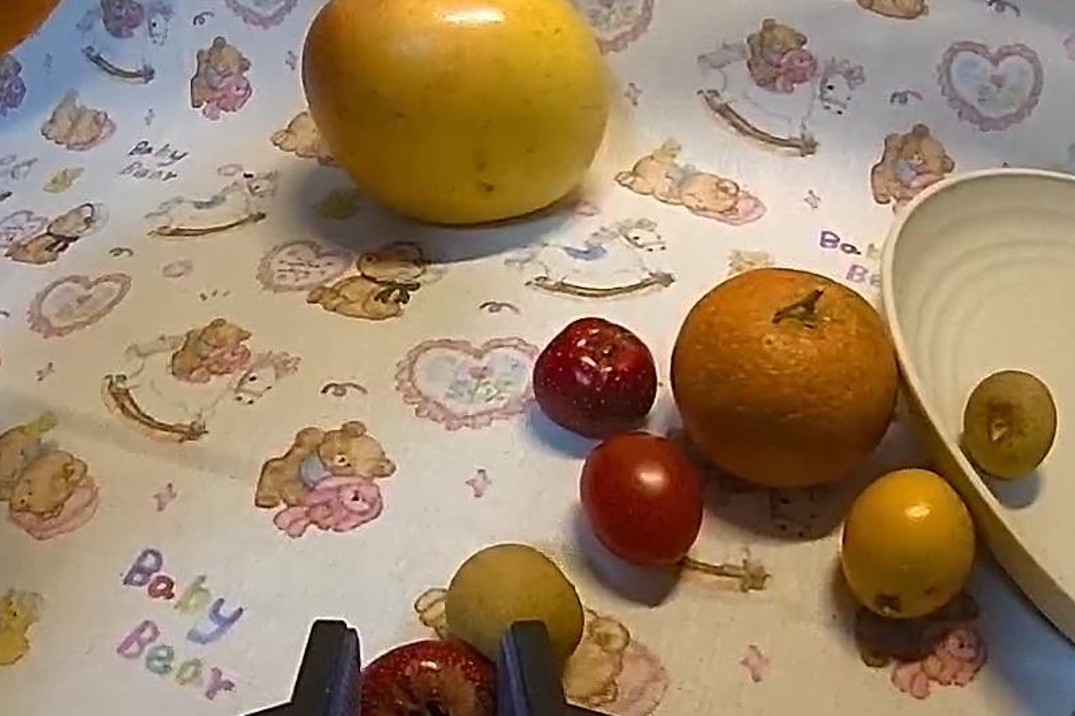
Query: Sorting objects by depth in ascending order, with depth measured from the camera, which comes first, the yellow fruit at 906,531 or the yellow apple?
Result: the yellow fruit
Query: Which way would a fan aimed from the yellow fruit at 906,531 at the yellow apple push the air, right or left as seen by the camera?
Result: left
Query: If a person looks straight into the lens, is the yellow fruit at 906,531 on their left side relative to the small dark red fruit at 593,379?
Result: yes
